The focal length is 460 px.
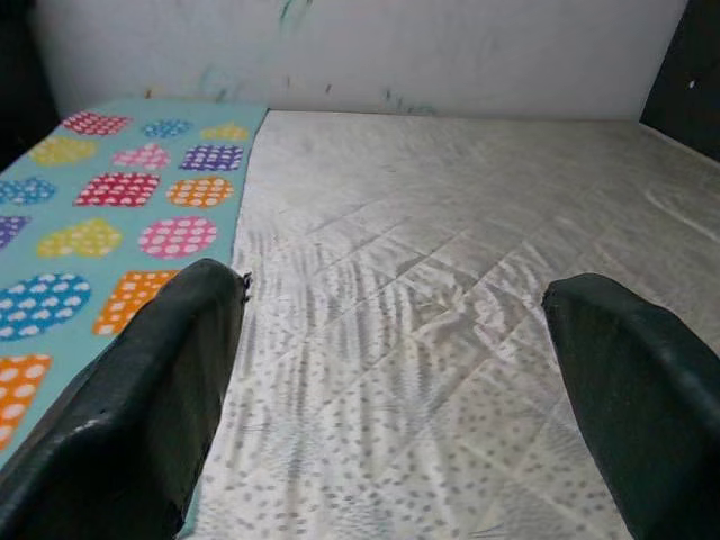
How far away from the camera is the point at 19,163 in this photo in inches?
37.00

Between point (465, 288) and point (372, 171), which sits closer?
point (465, 288)

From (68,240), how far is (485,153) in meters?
0.94

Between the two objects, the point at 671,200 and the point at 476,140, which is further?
the point at 476,140

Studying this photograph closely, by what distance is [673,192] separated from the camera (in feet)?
3.48

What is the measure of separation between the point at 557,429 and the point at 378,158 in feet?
2.52

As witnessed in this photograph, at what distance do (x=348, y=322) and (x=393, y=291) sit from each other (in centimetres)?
9.6

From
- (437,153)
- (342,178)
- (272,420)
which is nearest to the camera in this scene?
(272,420)

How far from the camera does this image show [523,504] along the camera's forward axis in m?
0.43

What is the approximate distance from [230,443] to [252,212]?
49.1cm

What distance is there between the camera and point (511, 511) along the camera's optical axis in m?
0.42

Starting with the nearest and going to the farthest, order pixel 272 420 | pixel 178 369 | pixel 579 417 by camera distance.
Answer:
pixel 178 369 < pixel 579 417 < pixel 272 420

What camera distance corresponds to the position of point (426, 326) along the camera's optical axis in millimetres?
623

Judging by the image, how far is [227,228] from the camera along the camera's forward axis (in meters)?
0.81

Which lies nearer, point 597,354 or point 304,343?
point 597,354

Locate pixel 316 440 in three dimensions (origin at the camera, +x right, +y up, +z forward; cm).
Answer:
(-4.5, -18.0, 47.3)

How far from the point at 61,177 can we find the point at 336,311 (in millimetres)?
670

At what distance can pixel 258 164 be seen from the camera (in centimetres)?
103.4

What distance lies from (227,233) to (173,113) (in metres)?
0.64

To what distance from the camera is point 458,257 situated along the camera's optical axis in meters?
0.77

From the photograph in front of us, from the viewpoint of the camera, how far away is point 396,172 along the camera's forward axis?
3.424 feet

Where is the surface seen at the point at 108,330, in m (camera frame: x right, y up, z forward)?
(-0.323, -0.083, 0.591)

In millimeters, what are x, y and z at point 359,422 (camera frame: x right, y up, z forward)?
(-1, -168, 493)
